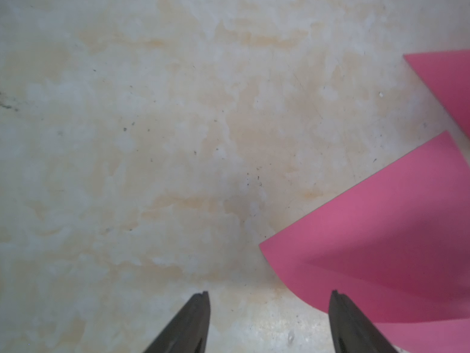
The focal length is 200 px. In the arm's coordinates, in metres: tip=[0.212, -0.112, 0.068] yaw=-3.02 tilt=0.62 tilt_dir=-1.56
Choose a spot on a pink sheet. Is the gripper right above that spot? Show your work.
Pink sheet: at (409, 243)
Where the gripper would land: (254, 265)
Error right in the image: about 0.121 m
Error up in the image: about 0.013 m
Image right, in the arm's axes = (cos(yaw), sin(yaw)) = (cos(-3.02), sin(-3.02)) = (-0.993, -0.121)
Image up, in the arm's axes = (-sin(yaw), cos(yaw)) = (0.121, -0.993)
Move = error right * image right + error up * image up = 0.121 * (-0.993, -0.121) + 0.013 * (0.121, -0.993) = (-0.119, -0.028) m
Goal = tip + move = (0.212, -0.112) + (-0.119, -0.028) = (0.093, -0.140) m
Distance to move = sqrt((-0.119)^2 + (-0.028)^2) = 0.122 m
Lined up (within 0.02 m)? 0.122 >= 0.02, so no
